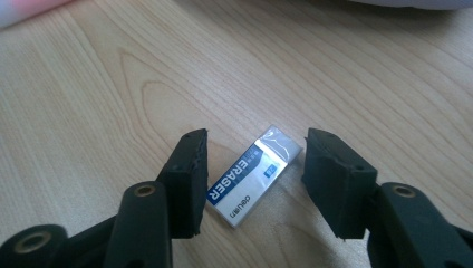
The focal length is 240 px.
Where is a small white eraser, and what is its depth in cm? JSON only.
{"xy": [253, 175], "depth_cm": 9.7}
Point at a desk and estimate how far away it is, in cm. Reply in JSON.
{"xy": [100, 101], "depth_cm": 12.9}
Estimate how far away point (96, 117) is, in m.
0.125
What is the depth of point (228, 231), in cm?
10.0
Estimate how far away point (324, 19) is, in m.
0.145
